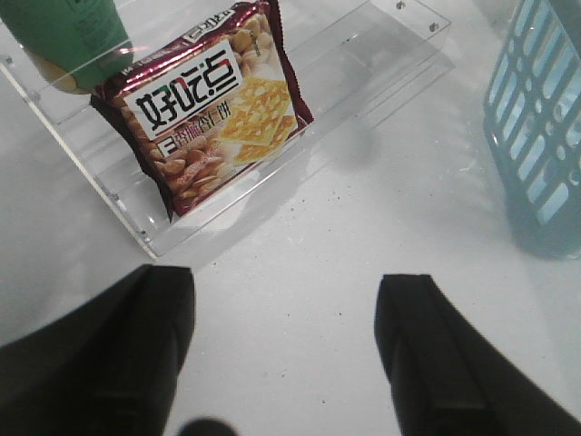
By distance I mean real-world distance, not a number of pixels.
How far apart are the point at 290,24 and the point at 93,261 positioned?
1.018 ft

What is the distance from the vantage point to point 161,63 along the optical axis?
287mm

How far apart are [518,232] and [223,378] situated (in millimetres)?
253

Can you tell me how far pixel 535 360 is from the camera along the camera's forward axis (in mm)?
312

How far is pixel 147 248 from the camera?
349mm

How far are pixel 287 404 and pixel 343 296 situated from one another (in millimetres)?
85

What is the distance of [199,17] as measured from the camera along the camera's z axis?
495 millimetres

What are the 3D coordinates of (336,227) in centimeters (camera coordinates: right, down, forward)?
(3.7, 2.4, 36.5)

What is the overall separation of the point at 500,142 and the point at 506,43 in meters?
0.079

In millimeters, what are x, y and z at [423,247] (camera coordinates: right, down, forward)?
(105, 39, 354)

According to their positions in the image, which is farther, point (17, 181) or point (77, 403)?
point (17, 181)

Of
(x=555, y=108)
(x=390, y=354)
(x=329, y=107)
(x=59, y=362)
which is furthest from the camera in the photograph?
(x=329, y=107)

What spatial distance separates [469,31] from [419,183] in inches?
7.74

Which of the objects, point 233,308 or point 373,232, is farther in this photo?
point 373,232

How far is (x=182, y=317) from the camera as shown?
0.101 metres

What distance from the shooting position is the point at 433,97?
1.399 ft

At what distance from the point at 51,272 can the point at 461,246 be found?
12.82 inches

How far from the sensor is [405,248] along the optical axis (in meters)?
0.354

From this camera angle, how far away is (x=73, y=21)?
0.263m

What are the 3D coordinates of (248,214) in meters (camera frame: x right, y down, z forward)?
(-0.036, 0.014, 0.373)

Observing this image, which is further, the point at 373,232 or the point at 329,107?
the point at 329,107

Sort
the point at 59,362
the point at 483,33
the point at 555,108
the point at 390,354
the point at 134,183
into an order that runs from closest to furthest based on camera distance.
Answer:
the point at 59,362
the point at 390,354
the point at 555,108
the point at 134,183
the point at 483,33

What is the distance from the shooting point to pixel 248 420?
30.1 cm
